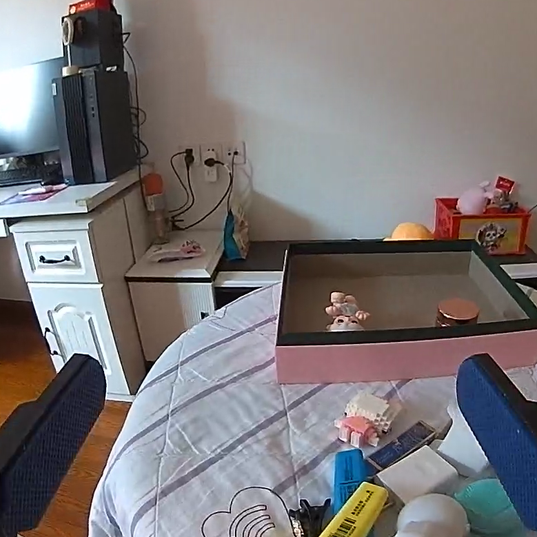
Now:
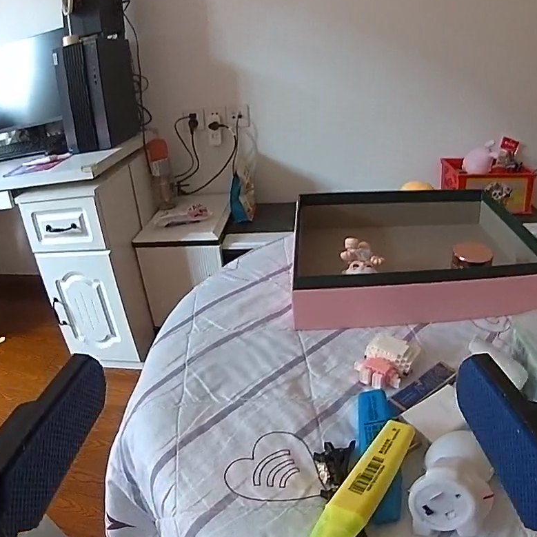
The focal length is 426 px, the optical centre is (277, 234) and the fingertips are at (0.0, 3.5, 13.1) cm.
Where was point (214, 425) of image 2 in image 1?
[194, 477]
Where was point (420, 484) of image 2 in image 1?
out of view
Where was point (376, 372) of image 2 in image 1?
[354, 431]
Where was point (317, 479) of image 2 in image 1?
[291, 534]
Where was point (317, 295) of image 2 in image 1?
[300, 351]
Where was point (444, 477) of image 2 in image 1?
out of view
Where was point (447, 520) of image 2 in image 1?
out of view
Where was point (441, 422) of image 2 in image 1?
[416, 483]
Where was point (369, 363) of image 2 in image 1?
[348, 422]
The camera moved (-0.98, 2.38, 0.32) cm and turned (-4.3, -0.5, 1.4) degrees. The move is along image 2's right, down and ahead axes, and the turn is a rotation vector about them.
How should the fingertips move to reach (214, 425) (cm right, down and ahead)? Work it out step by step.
Same point in image 1: (194, 477)
Lens distortion: too large to triangulate
Depth ≈ 29.8 cm
Right of the camera ≈ -4.8 cm
Down from the camera ≈ 14.5 cm
From the fingertips = (right, down, depth) - fingertips = (-4.8, 14.5, 29.8) - (0.0, 3.5, 13.1) = (-4.8, 11.0, 16.7) cm
Is that point where the fingertips would close? no
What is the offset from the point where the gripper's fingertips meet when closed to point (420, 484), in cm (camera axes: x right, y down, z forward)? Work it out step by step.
Same point in image 1: out of view, so can't triangulate
Depth ≈ 19.6 cm
Right of the camera ≈ 7.9 cm
Down from the camera ≈ 13.8 cm
From the fingertips = (right, down, depth) - fingertips = (7.9, 13.8, 19.6) - (0.0, 3.5, 13.1) = (7.9, 10.3, 6.5) cm
Is that point where the fingertips would close? no
